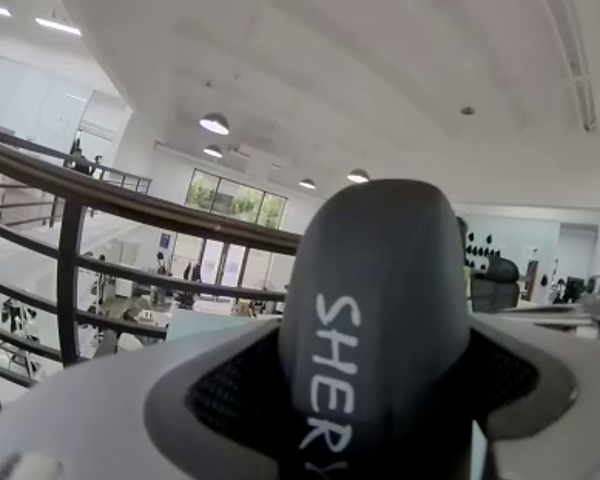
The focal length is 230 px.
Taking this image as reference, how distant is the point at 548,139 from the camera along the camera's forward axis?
1993mm

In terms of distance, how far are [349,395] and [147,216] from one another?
2.371 ft

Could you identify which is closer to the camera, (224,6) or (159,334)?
(159,334)

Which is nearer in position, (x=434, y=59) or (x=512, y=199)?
(x=434, y=59)

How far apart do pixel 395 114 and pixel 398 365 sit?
4.518 metres

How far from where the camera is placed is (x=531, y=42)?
3.519 ft

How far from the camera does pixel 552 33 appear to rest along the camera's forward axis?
2.650 ft

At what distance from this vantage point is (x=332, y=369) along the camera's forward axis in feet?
0.266

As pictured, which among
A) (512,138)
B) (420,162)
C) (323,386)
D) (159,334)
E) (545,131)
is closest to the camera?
(323,386)

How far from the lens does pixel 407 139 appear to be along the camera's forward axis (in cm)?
421.7

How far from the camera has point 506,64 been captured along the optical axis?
1.527 meters

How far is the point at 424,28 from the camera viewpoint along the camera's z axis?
5.606 ft

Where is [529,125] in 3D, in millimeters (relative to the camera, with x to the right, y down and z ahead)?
(3543, -1752, 2221)

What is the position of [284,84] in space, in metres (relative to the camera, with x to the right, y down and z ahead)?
(-0.404, -2.765, 3.705)

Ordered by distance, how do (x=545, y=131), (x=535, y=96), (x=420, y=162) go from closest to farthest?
(x=535, y=96) < (x=545, y=131) < (x=420, y=162)

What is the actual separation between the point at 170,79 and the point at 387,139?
483.3 cm

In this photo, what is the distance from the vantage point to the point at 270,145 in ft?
19.965

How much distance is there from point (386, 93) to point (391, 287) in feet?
13.446

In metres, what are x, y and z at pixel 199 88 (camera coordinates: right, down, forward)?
(-2.236, -2.995, 4.246)

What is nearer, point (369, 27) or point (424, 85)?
point (369, 27)

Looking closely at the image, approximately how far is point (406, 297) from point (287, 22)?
368.7 centimetres

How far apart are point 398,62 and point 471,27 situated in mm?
1147

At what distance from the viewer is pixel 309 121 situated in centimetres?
469.5
